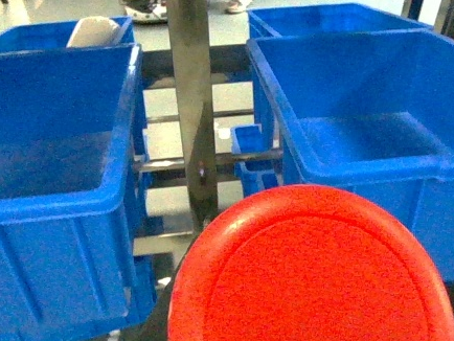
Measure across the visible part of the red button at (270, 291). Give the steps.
Real span ≈ 4.2 cm
Endpoints: (172, 291), (446, 291)
Span in the image = 446 - 172 = 274 px
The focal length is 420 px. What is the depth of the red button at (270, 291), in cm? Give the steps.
Depth = focal length × real span / span in the image = 420 × 4.2 / 274 = 6.4 cm
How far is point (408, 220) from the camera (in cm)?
41.3
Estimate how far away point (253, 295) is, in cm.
6.3
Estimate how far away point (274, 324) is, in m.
0.063
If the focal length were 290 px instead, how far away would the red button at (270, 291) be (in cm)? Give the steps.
Depth = focal length × real span / span in the image = 290 × 4.2 / 274 = 4.4 cm
